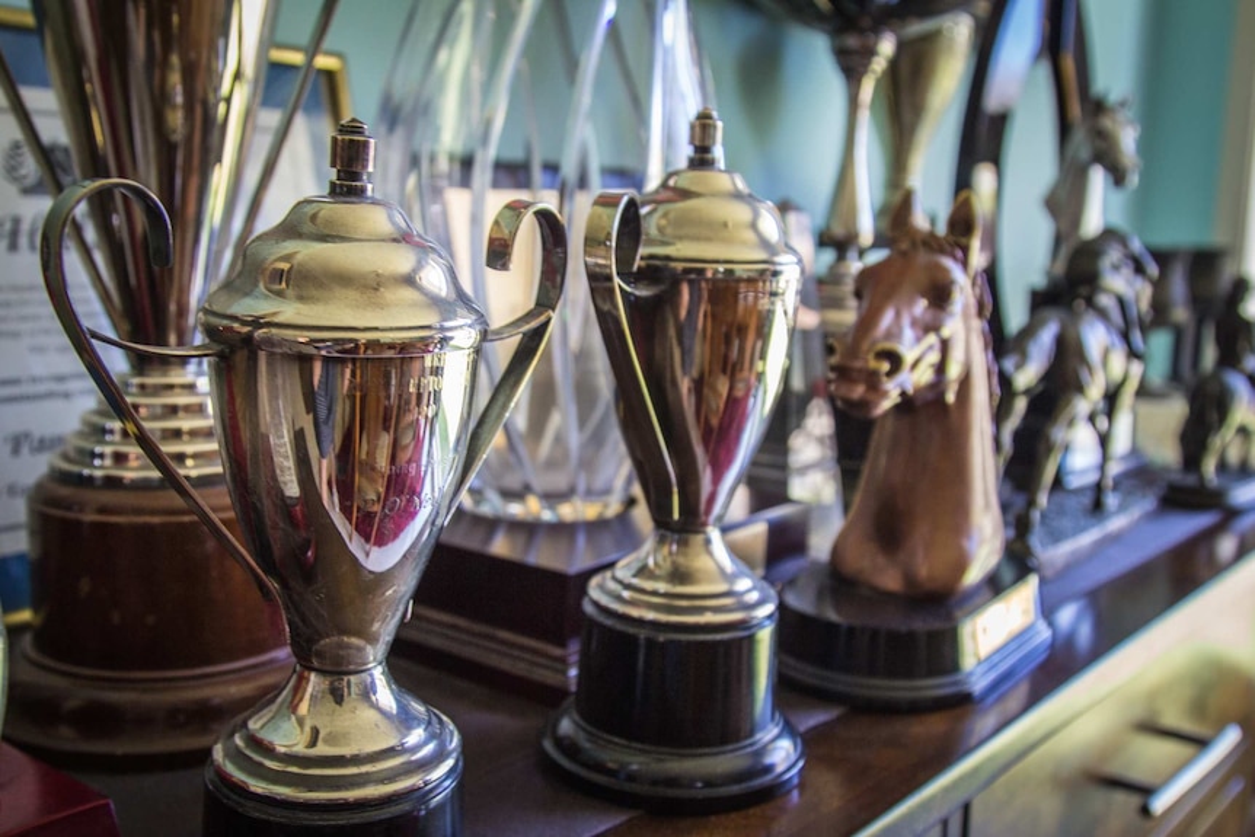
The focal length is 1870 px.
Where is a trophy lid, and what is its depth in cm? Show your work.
Position in the image: (345, 277)
Endpoints: (208, 297), (453, 274)
Span in the image = √((453 − 208)² + (297 − 274)²) = 246 px
Physical span ≈ 7.1 cm
Depth = focal length × physical span ÷ span in the image = 1870 × 7.1 ÷ 246 = 54.0 cm
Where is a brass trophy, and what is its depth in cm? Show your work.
Position in the image: (689, 465)
Endpoints: (671, 802), (706, 109)
Span in the image = √((706 − 671)² + (802 − 109)²) = 694 px
Physical span ≈ 24.1 cm
Depth = focal length × physical span ÷ span in the image = 1870 × 24.1 ÷ 694 = 64.9 cm
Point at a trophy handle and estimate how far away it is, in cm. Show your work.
Position in the image: (95, 361)
Endpoints: (69, 189), (264, 594)
Span in the image = √((264 − 69)² + (594 − 189)²) = 449 px
Physical span ≈ 12.7 cm
Depth = focal length × physical span ÷ span in the image = 1870 × 12.7 ÷ 449 = 52.9 cm
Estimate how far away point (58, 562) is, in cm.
67.0
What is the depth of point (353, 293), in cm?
53.5
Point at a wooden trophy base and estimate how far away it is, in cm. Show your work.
Position in the image: (545, 584)
Endpoints: (396, 639), (810, 508)
Span in the image = √((810 − 396)² + (639 − 508)²) = 434 px
Physical span ≈ 17.8 cm
Depth = focal length × physical span ÷ span in the image = 1870 × 17.8 ÷ 434 = 76.7 cm
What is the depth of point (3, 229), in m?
0.77
